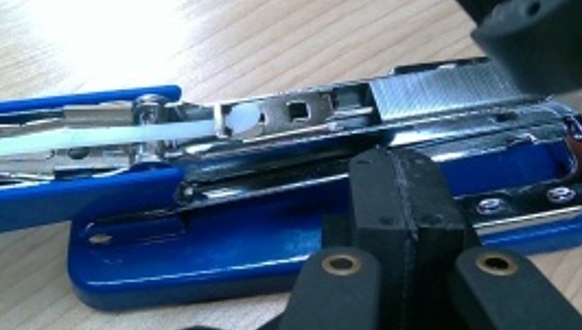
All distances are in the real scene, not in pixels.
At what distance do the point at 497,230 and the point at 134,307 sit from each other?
8.2 cm

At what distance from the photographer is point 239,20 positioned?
0.17 metres

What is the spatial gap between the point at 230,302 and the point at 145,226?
2.6cm

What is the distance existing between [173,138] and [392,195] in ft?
0.16

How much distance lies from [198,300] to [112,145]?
0.04 meters

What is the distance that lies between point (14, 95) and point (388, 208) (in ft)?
0.44

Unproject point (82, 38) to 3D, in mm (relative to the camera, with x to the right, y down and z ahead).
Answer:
(-69, -42, 168)

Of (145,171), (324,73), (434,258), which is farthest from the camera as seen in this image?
(324,73)

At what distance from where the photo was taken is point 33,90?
15.4cm

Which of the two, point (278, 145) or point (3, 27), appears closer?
point (278, 145)

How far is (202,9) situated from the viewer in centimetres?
17.4

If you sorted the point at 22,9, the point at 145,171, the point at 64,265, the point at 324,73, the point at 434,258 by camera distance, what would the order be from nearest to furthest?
the point at 434,258, the point at 145,171, the point at 64,265, the point at 324,73, the point at 22,9

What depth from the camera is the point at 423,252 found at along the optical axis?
2.33 inches

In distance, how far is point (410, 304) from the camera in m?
0.06

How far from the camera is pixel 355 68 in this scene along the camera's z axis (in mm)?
154

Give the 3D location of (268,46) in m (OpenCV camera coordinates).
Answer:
(-0.007, -0.039, 0.161)

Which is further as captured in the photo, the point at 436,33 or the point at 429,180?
the point at 436,33

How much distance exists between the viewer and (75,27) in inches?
6.73

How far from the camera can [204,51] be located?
0.16 metres

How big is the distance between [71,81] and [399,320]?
0.435ft

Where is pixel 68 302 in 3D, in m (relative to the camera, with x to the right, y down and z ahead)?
(-0.050, 0.031, 0.112)

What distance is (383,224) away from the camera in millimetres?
62

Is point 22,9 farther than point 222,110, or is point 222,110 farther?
point 22,9
